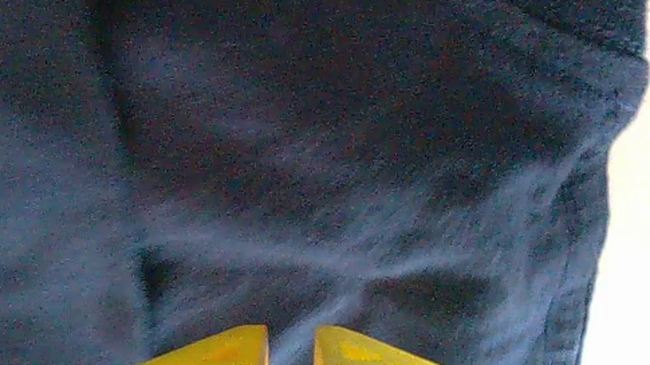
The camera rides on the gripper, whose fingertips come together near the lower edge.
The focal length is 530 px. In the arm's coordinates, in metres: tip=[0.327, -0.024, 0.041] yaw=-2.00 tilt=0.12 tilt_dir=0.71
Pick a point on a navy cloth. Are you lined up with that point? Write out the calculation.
Navy cloth: pixel (204, 87)
Spot straight below the gripper: (301, 282)
Gap right in the picture ≈ -0.017 m
Gap up in the picture ≈ 0.043 m
Picture right, in the arm's axes = (cos(yaw), sin(yaw)) = (cos(-2.00), sin(-2.00)) = (-0.416, -0.909)
Picture up, in the arm's axes = (-sin(yaw), cos(yaw)) = (0.909, -0.416)
Move = gap right × picture right + gap up × picture up = -0.017 × (-0.416, -0.909) + 0.043 × (0.909, -0.416) = (0.046, -0.002) m
Goal = tip + move = (0.327, -0.024) + (0.046, -0.002) = (0.373, -0.026) m
Distance to move = √(0.046² + (-0.002)²) = 0.046 m
Lined up (within 0.02 m)? 0.046 ≥ 0.02, so no
